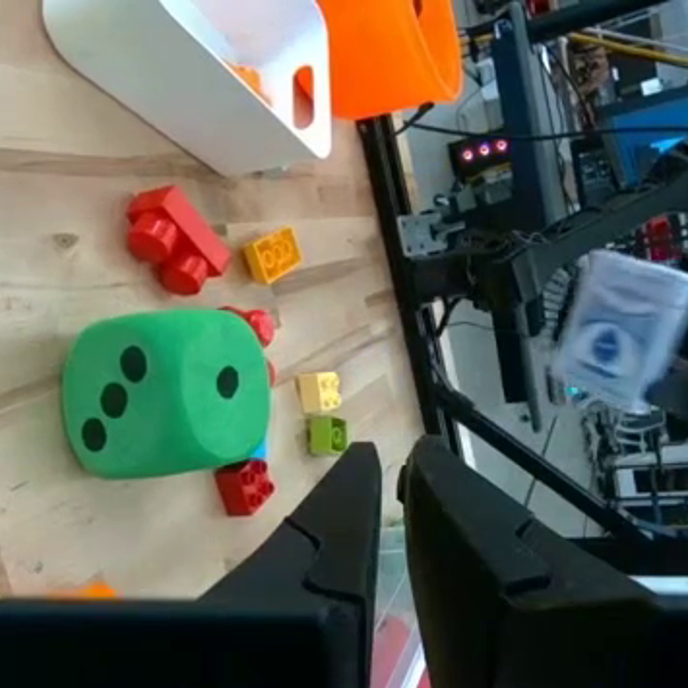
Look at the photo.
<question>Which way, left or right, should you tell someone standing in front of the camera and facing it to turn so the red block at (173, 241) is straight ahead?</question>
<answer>right</answer>
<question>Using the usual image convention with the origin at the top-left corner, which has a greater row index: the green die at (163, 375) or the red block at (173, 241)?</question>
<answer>the green die</answer>
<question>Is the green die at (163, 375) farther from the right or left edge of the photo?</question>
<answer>right</answer>
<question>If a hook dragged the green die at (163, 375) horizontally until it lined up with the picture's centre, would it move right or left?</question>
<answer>right</answer>
